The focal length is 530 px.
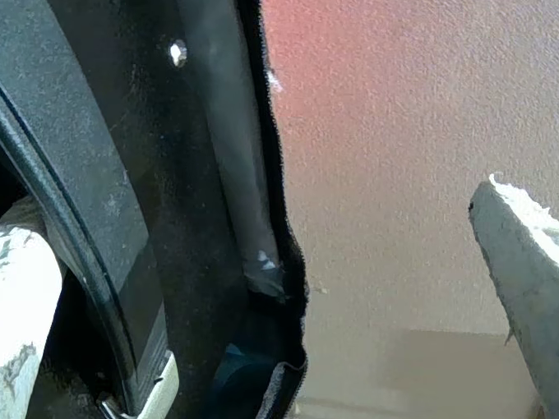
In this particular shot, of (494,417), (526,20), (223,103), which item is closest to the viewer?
(223,103)

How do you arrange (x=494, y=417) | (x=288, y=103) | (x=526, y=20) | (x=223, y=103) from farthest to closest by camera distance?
1. (x=494, y=417)
2. (x=288, y=103)
3. (x=526, y=20)
4. (x=223, y=103)

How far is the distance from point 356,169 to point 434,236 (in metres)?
0.085

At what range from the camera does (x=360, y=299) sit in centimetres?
52.6

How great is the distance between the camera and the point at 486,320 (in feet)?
1.565

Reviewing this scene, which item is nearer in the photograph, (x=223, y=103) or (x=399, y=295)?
(x=223, y=103)

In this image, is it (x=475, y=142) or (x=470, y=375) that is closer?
(x=475, y=142)

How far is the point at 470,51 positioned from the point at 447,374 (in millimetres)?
327

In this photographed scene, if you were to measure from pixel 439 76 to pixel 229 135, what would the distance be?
0.722ft

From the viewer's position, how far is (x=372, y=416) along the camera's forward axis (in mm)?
634

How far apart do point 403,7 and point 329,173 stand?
146mm

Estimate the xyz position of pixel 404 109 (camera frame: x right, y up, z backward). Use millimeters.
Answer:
(89, 72, -396)

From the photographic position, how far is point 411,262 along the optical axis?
47.4cm

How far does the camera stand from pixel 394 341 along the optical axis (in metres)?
0.541

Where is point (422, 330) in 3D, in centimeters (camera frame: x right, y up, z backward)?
(13.5, -11.7, -51.7)

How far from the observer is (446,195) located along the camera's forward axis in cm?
42.1

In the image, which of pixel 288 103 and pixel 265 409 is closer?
pixel 265 409

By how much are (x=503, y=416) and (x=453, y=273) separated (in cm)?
18.8

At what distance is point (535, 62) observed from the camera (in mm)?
344

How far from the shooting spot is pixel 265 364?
0.244 m

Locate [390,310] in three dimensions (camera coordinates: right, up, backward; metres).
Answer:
(0.105, -0.097, -0.518)

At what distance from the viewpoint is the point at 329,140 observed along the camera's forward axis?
0.435 meters

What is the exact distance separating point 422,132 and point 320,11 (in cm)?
11.4
